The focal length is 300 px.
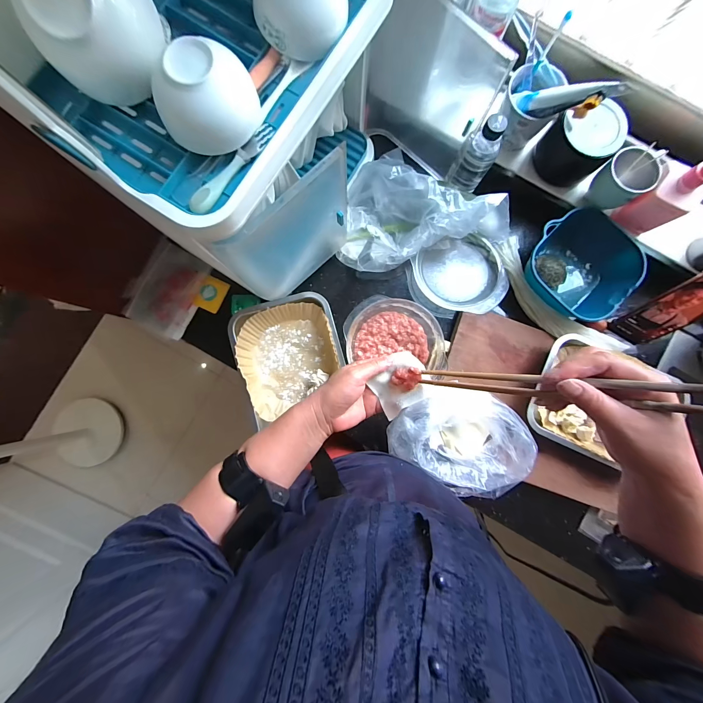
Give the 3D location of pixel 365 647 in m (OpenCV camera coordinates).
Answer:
(0.008, 0.175, 0.177)

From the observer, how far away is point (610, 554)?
263 millimetres

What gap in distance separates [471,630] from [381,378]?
0.795ft

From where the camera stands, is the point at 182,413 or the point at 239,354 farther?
the point at 182,413

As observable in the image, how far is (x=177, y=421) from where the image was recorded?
1.31m

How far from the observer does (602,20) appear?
0.56 m

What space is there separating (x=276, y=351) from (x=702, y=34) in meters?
0.93

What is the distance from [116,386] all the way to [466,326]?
4.719 feet

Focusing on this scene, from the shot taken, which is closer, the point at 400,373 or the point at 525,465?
the point at 400,373

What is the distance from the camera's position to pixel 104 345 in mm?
1289

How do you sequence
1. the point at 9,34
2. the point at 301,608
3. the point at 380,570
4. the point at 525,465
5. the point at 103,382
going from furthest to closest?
the point at 103,382, the point at 525,465, the point at 9,34, the point at 380,570, the point at 301,608

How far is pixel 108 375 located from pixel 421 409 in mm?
1406

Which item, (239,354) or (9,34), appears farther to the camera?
(239,354)

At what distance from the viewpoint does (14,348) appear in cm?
130.4

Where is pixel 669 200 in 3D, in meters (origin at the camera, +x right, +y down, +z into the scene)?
(0.498, -0.237, 0.469)

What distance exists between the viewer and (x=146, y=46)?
0.27 metres

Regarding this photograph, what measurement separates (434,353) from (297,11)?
468 millimetres

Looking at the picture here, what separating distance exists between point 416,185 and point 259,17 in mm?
294

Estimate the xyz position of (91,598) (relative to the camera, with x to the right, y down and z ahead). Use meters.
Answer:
(-0.202, 0.192, 0.232)

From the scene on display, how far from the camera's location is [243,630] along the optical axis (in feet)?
0.61

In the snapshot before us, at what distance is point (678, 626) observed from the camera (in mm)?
260

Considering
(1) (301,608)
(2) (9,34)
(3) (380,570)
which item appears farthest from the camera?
(2) (9,34)

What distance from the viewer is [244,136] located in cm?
29.8
